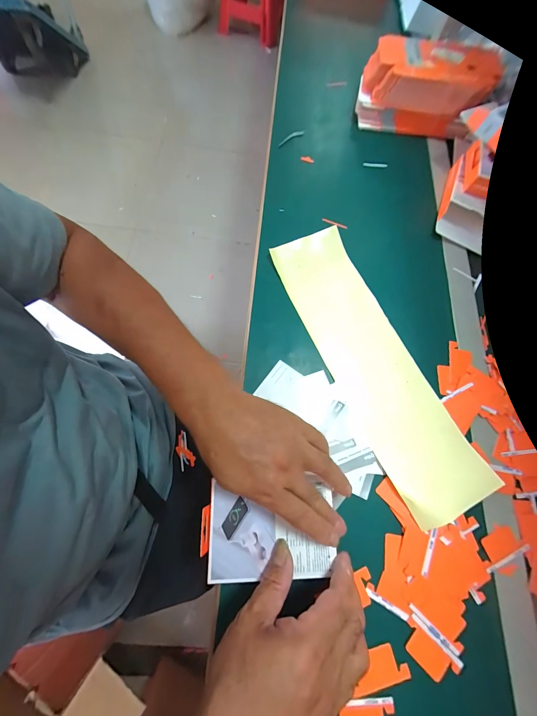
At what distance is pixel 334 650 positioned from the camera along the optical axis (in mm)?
203

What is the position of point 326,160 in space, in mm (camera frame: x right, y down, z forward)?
(100, -339, 468)

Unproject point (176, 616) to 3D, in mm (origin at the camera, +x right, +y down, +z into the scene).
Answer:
(-302, 852, 895)

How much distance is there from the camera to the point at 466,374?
0.362m

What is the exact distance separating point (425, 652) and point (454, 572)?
0.255ft

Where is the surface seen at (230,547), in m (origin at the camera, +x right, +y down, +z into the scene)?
(-0.037, 0.182, 0.262)

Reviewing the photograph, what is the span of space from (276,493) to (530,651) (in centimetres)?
32.1

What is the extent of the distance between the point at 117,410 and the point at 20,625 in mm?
206

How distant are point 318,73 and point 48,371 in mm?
738

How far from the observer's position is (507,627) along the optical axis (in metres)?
0.285

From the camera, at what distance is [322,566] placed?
262mm

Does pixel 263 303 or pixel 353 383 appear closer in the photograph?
pixel 353 383

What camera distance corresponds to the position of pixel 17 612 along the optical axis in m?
0.217

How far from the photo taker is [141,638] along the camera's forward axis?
86.4 cm

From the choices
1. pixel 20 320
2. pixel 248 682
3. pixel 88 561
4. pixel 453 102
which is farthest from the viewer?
pixel 453 102

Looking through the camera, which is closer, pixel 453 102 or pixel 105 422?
pixel 105 422

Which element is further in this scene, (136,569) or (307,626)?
(136,569)

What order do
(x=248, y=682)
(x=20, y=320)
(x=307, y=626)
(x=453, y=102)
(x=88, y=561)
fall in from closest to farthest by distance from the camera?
(x=248, y=682) → (x=307, y=626) → (x=20, y=320) → (x=88, y=561) → (x=453, y=102)

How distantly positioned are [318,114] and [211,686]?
772 millimetres

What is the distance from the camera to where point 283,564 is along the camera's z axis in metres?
0.247

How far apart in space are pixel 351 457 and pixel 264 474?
0.442 feet

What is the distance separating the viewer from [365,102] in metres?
0.481

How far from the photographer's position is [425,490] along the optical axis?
0.304 m
